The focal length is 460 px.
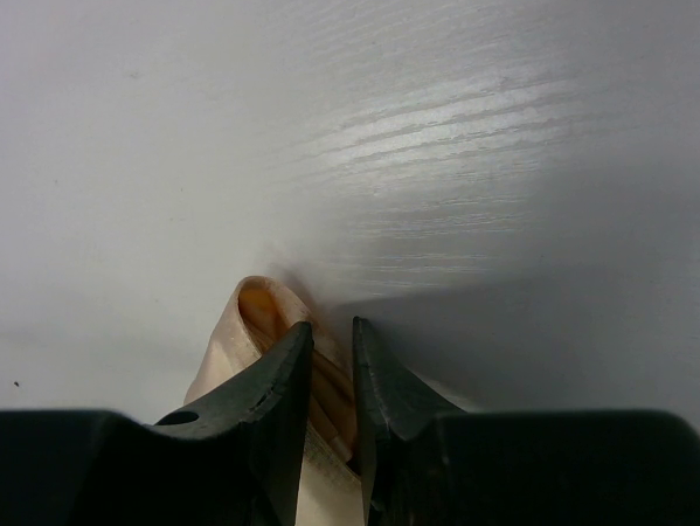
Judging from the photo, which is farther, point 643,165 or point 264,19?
point 264,19

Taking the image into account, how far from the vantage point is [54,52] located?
18.8cm

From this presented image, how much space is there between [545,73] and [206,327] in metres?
0.156

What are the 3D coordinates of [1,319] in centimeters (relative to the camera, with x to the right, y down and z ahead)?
(-25.0, 4.1, 32.6)

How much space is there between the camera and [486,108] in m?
0.106

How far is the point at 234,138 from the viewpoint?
151 millimetres

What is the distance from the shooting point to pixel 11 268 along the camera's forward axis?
286 millimetres

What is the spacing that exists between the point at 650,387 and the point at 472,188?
0.205 feet

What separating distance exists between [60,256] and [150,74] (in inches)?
5.33

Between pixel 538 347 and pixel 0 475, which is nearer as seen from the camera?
pixel 0 475

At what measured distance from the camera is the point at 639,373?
0.107 metres

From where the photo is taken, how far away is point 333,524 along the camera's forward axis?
0.153 meters

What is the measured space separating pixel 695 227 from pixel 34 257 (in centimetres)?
30.4

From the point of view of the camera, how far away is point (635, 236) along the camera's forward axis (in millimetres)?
98

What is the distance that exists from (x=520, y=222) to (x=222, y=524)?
0.290ft

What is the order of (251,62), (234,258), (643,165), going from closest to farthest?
(643,165) → (251,62) → (234,258)

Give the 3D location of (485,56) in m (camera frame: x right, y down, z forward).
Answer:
(0.030, -0.046, 0.103)

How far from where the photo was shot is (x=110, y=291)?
229 millimetres

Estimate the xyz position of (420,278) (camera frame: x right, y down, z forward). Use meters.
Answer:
(0.020, 0.004, 0.130)

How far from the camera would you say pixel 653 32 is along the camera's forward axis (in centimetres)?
8.6

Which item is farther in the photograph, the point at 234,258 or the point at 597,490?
the point at 234,258

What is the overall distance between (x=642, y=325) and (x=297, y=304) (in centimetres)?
9.7

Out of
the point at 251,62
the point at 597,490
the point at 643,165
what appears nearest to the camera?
the point at 597,490
